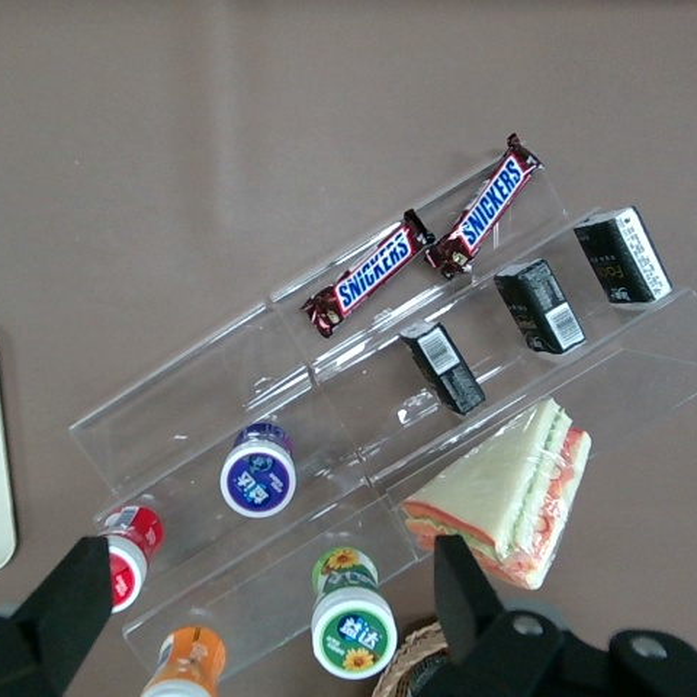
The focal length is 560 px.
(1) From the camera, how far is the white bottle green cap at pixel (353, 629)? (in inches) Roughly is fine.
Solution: 14 inches
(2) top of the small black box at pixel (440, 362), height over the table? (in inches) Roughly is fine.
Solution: 6 inches
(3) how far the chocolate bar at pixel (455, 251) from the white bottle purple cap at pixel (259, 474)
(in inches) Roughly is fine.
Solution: 11 inches
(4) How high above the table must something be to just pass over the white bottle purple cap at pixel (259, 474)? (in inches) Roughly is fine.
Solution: 7 inches
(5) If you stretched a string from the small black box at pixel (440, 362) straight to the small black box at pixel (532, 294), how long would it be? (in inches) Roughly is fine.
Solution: 3 inches
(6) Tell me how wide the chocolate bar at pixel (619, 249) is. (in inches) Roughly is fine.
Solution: 2 inches
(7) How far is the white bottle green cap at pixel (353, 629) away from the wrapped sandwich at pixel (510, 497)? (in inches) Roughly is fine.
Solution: 5 inches
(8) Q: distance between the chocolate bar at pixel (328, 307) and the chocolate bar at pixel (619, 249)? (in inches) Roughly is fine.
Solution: 10 inches
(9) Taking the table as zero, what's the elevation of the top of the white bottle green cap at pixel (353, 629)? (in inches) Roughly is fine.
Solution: 9 inches
